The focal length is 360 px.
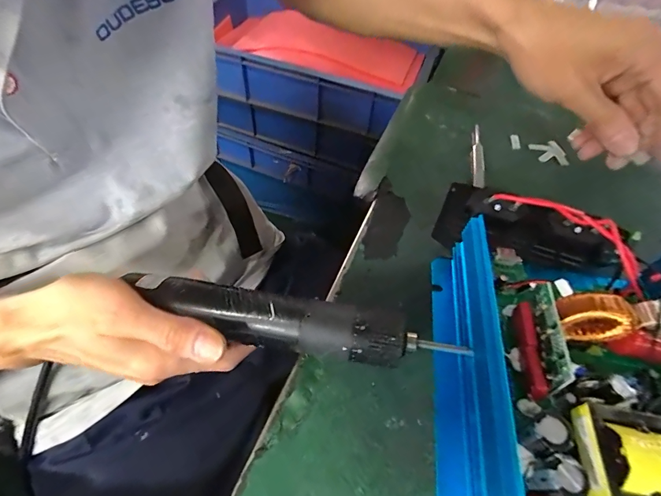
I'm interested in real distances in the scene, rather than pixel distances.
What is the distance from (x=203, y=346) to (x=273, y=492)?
85mm

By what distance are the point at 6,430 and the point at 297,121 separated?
2.586ft

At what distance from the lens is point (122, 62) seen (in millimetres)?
240

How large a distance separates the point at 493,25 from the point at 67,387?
1.468 ft

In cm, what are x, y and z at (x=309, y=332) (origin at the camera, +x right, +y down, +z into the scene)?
(-1.3, 5.2, 21.8)

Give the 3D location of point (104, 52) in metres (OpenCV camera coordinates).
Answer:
(-0.146, -0.126, 0.230)

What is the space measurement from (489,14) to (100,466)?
0.493m

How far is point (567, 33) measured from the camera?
23.0cm

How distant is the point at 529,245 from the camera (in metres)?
0.286

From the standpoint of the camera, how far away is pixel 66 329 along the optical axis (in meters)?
0.200

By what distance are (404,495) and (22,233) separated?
304 millimetres

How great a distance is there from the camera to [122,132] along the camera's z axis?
26.9 centimetres

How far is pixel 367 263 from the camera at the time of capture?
28.3 centimetres

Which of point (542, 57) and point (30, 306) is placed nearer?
point (30, 306)

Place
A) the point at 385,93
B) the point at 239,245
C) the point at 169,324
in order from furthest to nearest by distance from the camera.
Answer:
the point at 385,93
the point at 239,245
the point at 169,324

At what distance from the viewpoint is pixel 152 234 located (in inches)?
12.26

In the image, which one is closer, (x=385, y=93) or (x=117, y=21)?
(x=117, y=21)

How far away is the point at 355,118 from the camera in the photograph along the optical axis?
0.769 m

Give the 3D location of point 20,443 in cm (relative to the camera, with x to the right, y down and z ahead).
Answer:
(-26.6, 16.8, 30.7)

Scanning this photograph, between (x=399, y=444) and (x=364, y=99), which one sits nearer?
(x=399, y=444)

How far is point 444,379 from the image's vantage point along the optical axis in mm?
227

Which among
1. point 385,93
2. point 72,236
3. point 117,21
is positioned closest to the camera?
point 117,21

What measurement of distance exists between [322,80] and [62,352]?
0.669 metres
